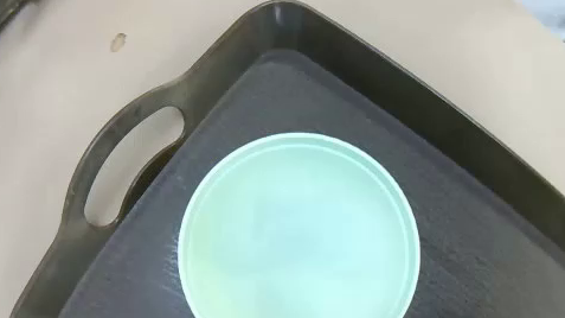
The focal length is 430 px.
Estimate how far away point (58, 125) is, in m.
0.243
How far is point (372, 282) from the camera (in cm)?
20.8
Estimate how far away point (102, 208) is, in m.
0.233
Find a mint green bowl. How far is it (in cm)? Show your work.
Pixel: (301, 248)
Opposite edges: (178, 254), (418, 254)
Apparent size = 418 − 178 = 240 px
True size ≈ 11.1 cm
Depth = focal length × true size ÷ apparent size = 430 × 11.1 ÷ 240 = 19.9 cm
